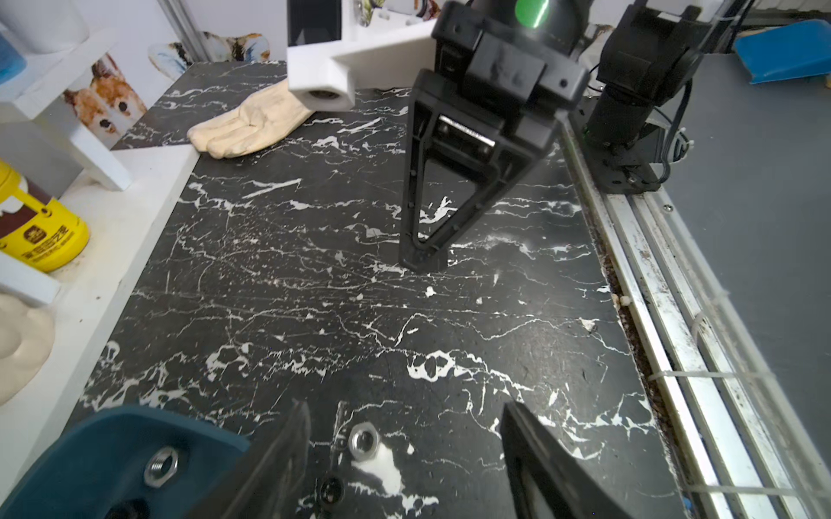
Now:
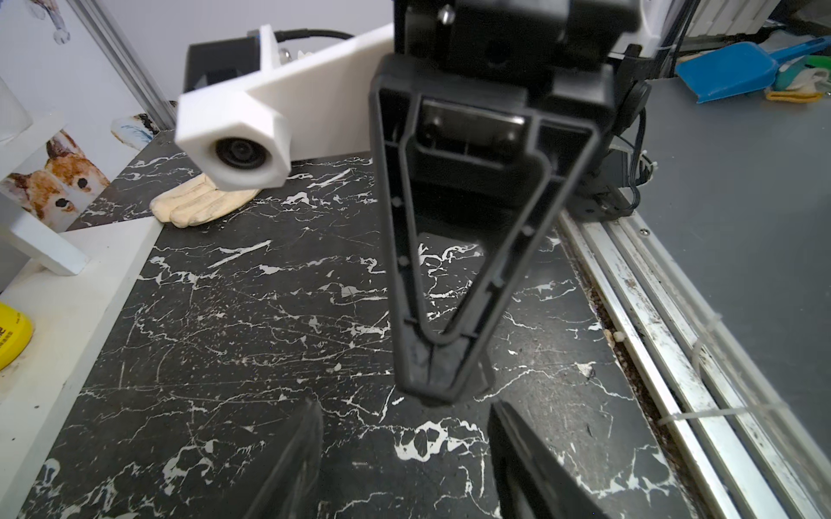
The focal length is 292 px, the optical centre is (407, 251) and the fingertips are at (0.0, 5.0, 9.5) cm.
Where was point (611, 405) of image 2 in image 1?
[608, 357]
